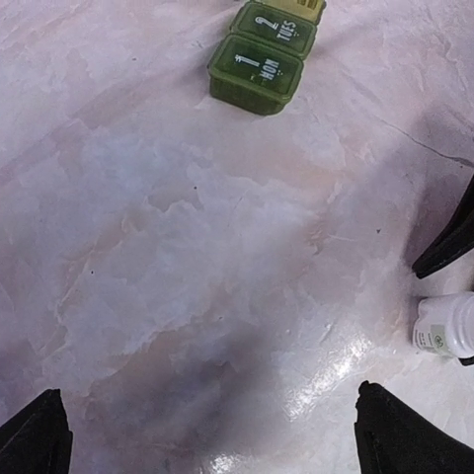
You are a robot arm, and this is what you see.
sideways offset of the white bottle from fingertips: 10 centimetres right.
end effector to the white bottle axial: 2 centimetres.
